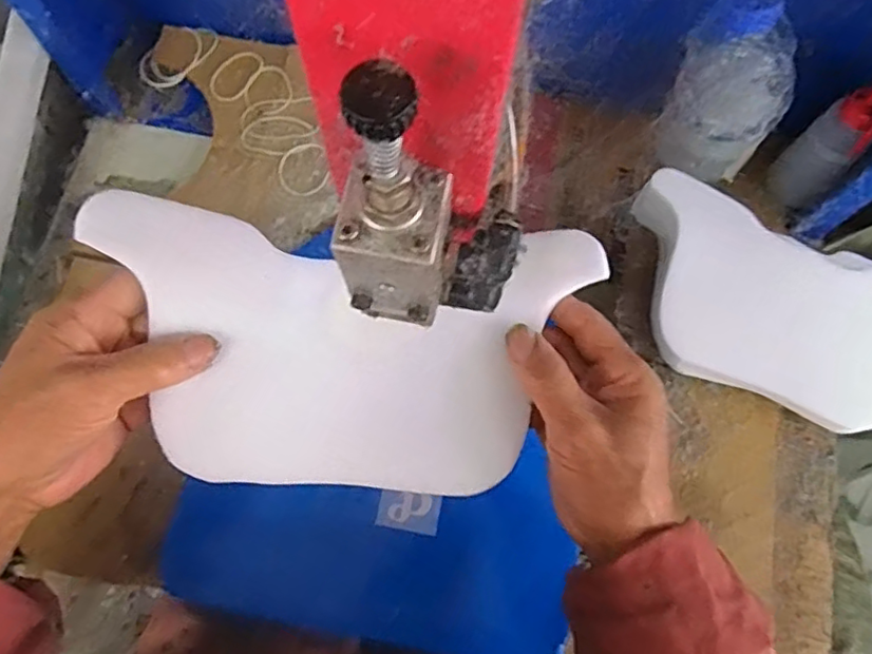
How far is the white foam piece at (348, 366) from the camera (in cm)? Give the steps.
Opposite edges: (72, 233), (607, 276)
Physical size ≈ 27.3 cm
Size in pixels = √((607 - 72)² + (276 - 233)²) = 537 px
Focal length ≈ 630 px
Distance from the camera = focal length × physical size / size in pixels = 630 × 27.3 / 537 = 32.0 cm
